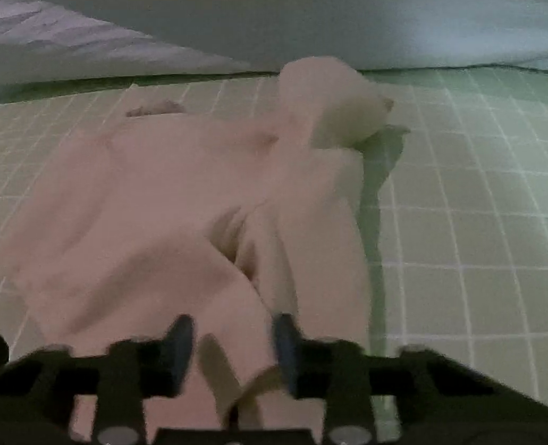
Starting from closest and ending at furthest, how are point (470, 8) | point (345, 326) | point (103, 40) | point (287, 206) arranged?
point (345, 326), point (287, 206), point (470, 8), point (103, 40)

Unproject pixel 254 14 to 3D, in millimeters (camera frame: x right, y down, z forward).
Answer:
(-15, -195, 338)

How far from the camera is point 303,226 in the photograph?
0.663 ft

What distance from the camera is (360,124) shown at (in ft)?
0.900

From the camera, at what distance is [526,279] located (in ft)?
0.677

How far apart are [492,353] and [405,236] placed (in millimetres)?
89

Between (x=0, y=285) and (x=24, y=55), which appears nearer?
(x=0, y=285)

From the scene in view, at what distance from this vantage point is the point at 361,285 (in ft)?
0.624

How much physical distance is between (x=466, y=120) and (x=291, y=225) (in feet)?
0.735

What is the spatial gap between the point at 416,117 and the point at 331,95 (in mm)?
106

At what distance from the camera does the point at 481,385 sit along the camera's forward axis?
0.070 meters

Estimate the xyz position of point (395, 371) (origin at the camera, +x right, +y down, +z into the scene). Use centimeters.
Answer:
(2.8, 3.3, 8.2)

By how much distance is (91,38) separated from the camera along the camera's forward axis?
0.361 meters

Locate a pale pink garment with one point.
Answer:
[186, 223]

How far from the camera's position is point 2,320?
208 millimetres

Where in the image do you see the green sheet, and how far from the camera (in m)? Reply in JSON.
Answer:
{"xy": [522, 229], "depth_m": 0.233}

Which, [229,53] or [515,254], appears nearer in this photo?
[515,254]

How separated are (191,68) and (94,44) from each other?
0.112 metres

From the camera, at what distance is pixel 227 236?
20.4 centimetres
